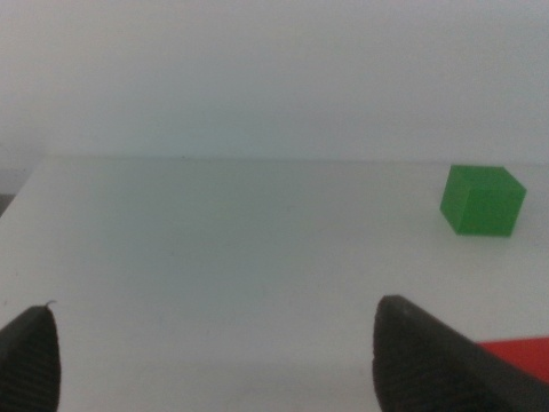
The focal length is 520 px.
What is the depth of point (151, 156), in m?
0.638
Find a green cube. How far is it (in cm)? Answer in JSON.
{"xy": [483, 200], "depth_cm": 47.1}
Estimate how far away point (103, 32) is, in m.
0.570
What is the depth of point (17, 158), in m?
0.648
